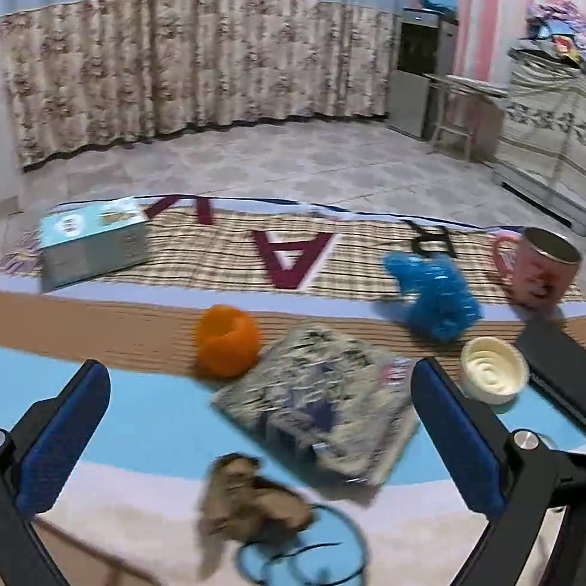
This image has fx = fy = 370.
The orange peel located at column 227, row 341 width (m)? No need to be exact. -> 0.05 meters
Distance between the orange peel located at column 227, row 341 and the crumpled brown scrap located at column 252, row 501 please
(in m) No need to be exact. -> 0.11 meters
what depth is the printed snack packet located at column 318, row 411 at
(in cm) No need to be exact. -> 21 centimeters
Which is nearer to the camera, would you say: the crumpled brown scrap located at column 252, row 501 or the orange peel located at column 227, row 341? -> the crumpled brown scrap
